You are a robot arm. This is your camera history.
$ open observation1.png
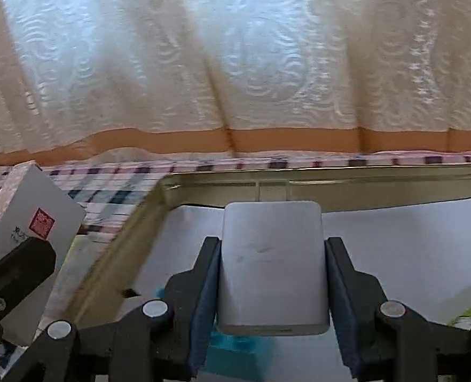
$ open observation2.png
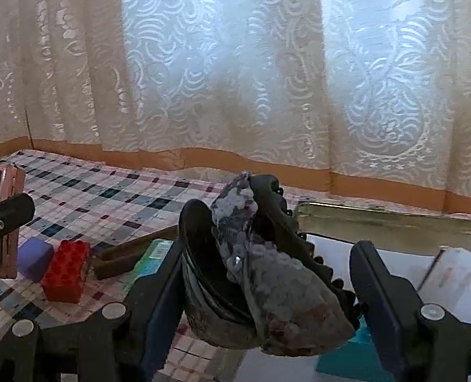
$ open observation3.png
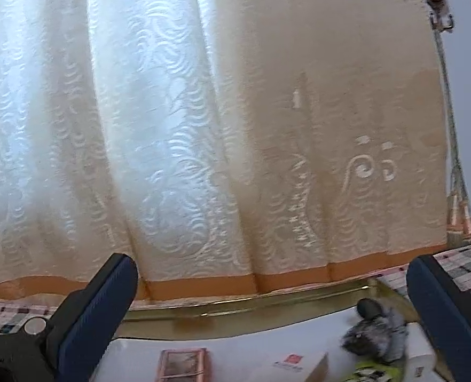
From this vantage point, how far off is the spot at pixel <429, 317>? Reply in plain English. 8.1 centimeters.
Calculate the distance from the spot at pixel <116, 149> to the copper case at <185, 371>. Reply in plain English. It comes to 27.3 centimeters.
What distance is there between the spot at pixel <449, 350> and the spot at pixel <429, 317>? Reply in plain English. Close to 1.5 centimeters.
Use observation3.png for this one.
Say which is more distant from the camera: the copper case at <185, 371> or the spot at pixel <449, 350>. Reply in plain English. The copper case at <185, 371> is further away.
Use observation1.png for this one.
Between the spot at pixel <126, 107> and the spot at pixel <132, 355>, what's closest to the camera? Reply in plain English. The spot at pixel <132, 355>.
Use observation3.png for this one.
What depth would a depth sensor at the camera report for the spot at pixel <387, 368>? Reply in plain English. Roughly 19.0 centimeters from the viewpoint.
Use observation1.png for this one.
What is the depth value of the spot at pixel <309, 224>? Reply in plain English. It's 11.4 centimeters away.
